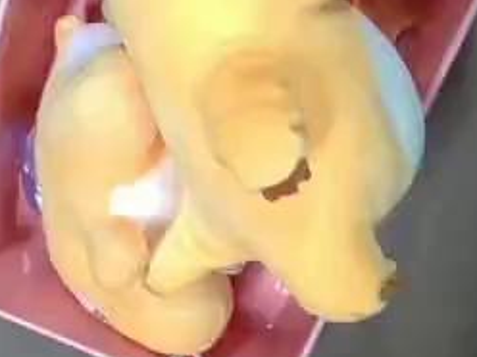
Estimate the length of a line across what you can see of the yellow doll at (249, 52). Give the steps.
True size: about 11.5 cm
Opposite edges: (134, 70), (378, 34)
Size in pixels = sqrt((378 - 134)^2 + (70 - 34)^2) = 247 px
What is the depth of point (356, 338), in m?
0.539
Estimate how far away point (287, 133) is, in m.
0.292
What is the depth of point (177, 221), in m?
0.411
